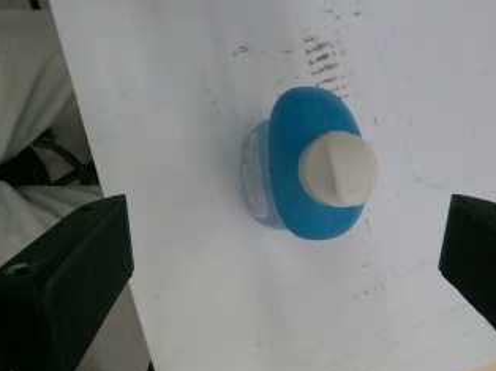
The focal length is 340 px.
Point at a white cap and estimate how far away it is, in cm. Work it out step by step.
Position in the image: (337, 163)
Endpoints: (299, 168), (376, 168)
Apparent size = 376 - 299 = 77 px
Real size ≈ 3.2 cm
Depth = focal length · real size / apparent size = 340 · 3.2 / 77 = 14.1 cm
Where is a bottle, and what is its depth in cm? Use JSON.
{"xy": [308, 168], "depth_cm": 14.6}
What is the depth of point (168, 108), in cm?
32.4
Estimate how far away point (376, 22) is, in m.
0.354
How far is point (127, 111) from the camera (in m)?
0.320
